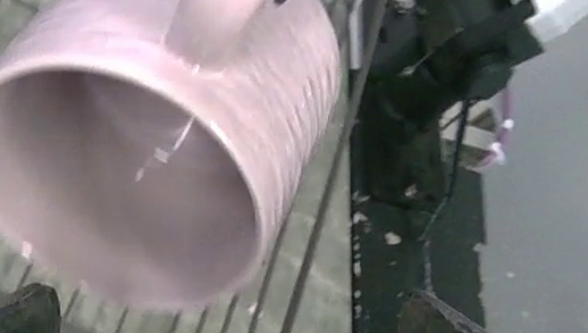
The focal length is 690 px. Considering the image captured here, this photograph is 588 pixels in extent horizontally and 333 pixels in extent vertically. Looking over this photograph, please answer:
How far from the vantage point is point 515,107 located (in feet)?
2.14

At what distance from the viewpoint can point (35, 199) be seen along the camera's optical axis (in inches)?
8.20

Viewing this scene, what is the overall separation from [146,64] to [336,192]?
0.37 metres

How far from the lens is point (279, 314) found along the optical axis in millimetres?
460

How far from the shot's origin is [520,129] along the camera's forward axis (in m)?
0.64

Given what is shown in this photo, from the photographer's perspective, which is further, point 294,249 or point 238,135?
point 294,249

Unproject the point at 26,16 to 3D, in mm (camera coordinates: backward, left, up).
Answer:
(-468, 184, 102)

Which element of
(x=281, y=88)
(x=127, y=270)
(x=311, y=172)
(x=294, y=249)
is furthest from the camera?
(x=311, y=172)

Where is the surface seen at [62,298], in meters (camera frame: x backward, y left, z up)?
(-0.400, 0.140, -0.080)

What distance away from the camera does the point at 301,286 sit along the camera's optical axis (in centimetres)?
47.2

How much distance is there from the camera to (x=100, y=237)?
21.7 centimetres

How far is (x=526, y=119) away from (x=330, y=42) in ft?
1.57

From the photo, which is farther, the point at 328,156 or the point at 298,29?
the point at 328,156

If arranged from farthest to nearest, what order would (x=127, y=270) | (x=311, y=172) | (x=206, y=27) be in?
1. (x=311, y=172)
2. (x=127, y=270)
3. (x=206, y=27)

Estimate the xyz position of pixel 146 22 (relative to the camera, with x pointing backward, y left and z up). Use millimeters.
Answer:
(-170, 37, 35)

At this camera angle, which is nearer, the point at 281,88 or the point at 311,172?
the point at 281,88

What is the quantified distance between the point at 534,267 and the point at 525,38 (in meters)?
0.21

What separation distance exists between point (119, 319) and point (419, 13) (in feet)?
0.97

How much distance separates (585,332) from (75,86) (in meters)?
0.50

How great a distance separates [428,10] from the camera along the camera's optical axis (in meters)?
0.49

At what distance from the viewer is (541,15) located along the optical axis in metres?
0.45

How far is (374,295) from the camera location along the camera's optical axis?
0.50 meters

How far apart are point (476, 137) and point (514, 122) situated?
57 mm
